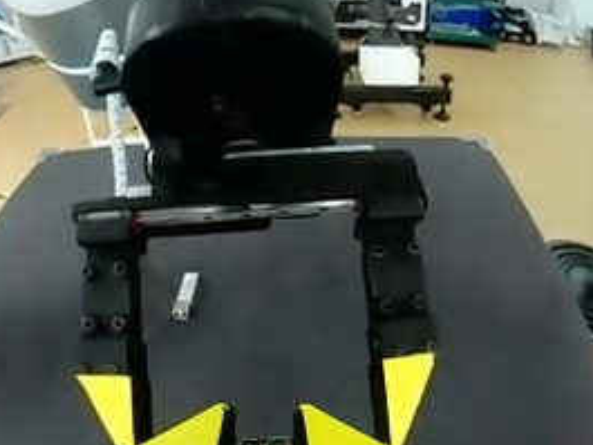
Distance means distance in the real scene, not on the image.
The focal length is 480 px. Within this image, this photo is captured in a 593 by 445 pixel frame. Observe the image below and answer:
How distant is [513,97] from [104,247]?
2922 millimetres

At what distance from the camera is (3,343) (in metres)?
0.382

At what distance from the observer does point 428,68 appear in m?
2.959

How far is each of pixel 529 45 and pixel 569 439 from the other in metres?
4.091

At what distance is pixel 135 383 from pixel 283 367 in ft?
0.748

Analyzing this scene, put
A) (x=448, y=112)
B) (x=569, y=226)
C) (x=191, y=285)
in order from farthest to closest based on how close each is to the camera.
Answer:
(x=448, y=112) > (x=569, y=226) > (x=191, y=285)

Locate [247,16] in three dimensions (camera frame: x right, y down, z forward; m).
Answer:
(-0.012, -0.054, 0.115)

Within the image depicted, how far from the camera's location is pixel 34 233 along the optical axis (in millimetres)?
514

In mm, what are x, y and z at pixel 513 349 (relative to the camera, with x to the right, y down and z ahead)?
(187, 108, 366)

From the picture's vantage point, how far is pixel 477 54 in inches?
127.70

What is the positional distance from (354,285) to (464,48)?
3.484 m

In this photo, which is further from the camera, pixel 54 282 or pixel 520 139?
pixel 520 139

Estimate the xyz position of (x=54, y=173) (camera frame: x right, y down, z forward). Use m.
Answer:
(-0.351, -0.075, 0.624)

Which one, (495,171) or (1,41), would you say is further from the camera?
(1,41)

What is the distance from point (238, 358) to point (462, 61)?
3.231 meters

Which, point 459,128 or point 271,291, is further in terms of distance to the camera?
point 459,128

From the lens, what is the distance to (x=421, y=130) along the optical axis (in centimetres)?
226.6

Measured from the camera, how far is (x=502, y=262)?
452 millimetres

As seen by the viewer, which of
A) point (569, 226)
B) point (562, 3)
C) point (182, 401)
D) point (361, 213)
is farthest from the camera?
point (562, 3)

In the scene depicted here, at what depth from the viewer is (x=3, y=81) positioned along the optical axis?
3525 mm

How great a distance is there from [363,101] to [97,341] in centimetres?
229.9

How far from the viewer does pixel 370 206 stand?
171 mm

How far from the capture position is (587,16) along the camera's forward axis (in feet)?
11.898
